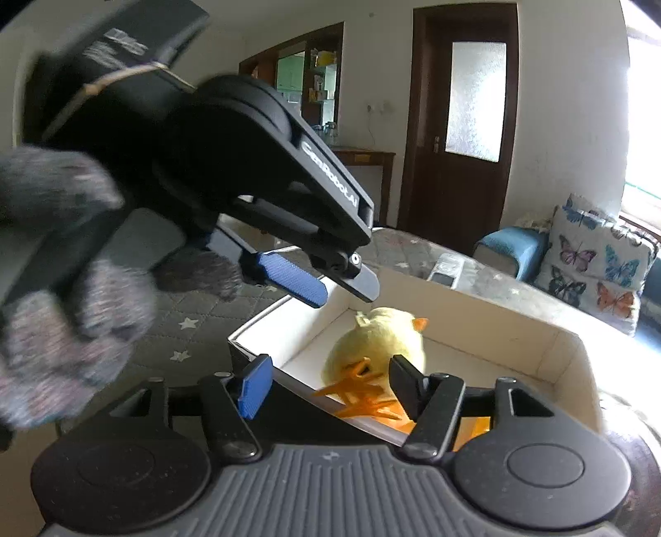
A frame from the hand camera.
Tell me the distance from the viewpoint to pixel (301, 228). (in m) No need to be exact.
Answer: Somewhere near 0.12 m.
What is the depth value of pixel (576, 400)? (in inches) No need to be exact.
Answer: It's roughly 8 in from the lens.
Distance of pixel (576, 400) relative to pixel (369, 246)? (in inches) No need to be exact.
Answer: It's about 18 in.
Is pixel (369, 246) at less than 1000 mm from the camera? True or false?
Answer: true
